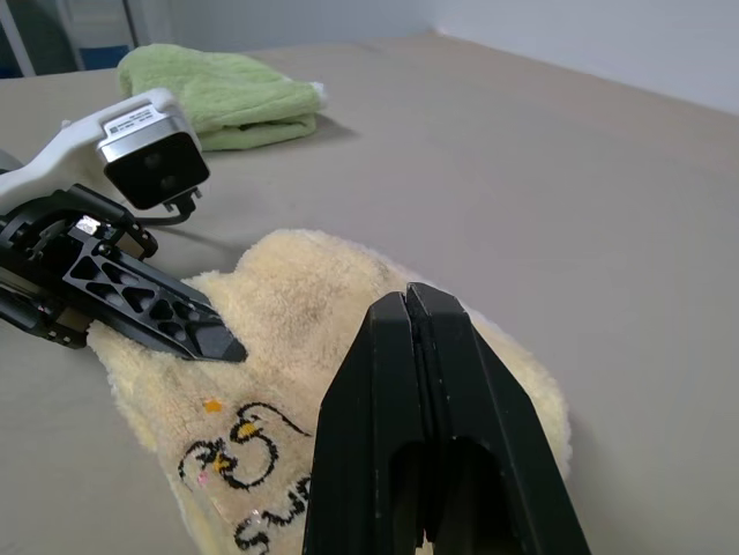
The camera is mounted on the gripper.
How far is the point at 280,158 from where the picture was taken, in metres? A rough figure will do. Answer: 0.39 metres
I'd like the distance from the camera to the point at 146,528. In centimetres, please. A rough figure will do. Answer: 15 centimetres
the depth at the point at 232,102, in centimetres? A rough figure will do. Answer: 38 centimetres
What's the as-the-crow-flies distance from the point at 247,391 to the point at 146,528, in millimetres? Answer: 62 millimetres
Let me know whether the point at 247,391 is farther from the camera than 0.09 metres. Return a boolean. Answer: true
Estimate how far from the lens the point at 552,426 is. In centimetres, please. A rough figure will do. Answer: 15 centimetres
